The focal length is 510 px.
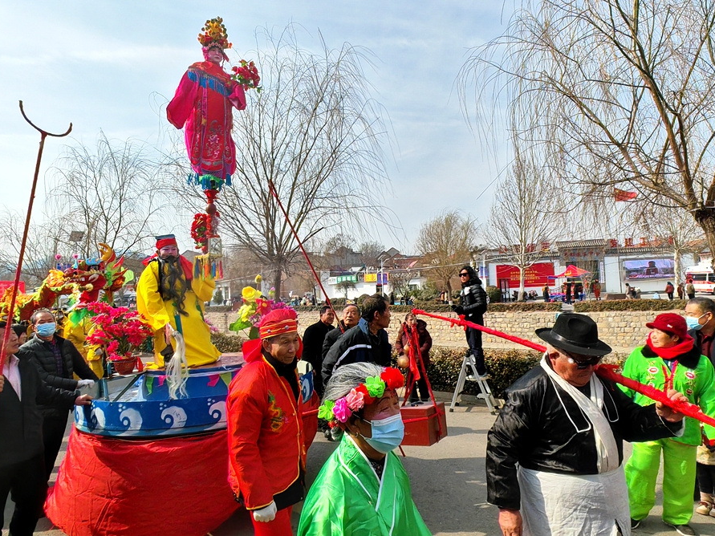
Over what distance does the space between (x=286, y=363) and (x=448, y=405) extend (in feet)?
18.4

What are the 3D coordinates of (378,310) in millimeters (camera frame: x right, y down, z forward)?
(198, 395, 4758)

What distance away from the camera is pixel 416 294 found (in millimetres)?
33092

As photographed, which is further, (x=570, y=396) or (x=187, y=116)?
(x=187, y=116)

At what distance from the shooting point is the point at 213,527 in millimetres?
3884

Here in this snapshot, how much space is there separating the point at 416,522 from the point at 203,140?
14.6 feet

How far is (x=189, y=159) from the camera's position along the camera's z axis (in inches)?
219

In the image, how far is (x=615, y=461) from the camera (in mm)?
2421

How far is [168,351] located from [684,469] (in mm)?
4435

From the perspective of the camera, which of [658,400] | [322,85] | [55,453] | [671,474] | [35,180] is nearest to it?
[658,400]

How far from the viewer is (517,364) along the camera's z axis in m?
7.89

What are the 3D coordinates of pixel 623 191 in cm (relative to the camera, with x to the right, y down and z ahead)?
(319, -92, 601)

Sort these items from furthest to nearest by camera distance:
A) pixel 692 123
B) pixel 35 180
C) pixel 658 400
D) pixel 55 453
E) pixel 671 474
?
pixel 692 123 → pixel 55 453 → pixel 671 474 → pixel 35 180 → pixel 658 400

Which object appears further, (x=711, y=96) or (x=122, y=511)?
(x=711, y=96)

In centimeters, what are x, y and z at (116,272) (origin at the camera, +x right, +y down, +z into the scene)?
(-355, 6, 760)

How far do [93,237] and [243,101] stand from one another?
15.2 m

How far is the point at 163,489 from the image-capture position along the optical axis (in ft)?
12.4

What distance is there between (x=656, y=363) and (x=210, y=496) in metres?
3.55

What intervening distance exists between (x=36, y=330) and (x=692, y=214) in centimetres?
716

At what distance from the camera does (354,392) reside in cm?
260

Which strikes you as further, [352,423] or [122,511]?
[122,511]

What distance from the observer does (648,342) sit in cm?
385

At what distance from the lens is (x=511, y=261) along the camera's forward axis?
3784 cm
